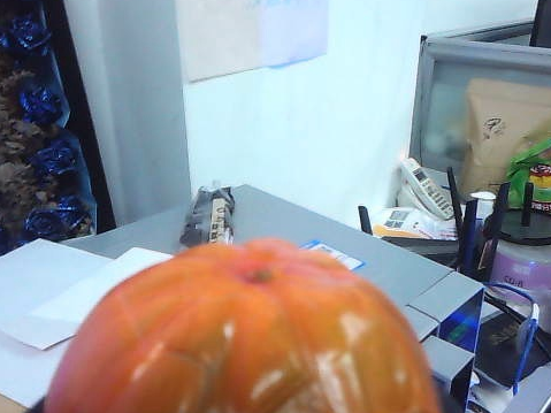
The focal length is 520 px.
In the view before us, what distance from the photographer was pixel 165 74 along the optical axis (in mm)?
695

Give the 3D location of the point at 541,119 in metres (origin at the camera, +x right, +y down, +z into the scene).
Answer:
(0.519, -0.171, 0.996)

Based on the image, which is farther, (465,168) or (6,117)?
(465,168)

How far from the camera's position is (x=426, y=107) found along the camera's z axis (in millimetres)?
1296

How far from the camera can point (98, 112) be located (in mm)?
811

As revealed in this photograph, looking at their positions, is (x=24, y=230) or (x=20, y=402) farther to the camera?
(x=24, y=230)

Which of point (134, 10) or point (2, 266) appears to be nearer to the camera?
point (2, 266)

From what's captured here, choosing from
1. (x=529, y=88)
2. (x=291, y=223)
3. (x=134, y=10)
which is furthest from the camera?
(x=529, y=88)

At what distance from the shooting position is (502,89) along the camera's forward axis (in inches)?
42.31

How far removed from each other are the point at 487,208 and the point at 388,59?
1.123ft

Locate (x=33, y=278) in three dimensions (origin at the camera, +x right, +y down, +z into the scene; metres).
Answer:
(-0.202, 0.060, 0.453)

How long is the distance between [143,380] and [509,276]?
91.5 cm

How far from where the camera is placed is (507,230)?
3.014 feet

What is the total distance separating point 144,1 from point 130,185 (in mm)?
301

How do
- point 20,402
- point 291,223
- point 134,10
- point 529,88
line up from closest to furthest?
point 20,402 → point 291,223 → point 134,10 → point 529,88

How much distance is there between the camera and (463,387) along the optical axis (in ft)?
1.23

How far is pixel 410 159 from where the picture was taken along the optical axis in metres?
1.16

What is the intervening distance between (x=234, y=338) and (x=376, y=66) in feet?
3.19

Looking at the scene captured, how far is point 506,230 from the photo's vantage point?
0.92 metres

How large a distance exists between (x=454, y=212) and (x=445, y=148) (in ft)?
1.10

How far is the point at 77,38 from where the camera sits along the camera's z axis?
750 millimetres

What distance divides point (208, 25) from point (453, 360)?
1.659 feet

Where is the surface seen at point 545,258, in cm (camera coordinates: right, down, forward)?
(45.7, 8.8, 87.0)
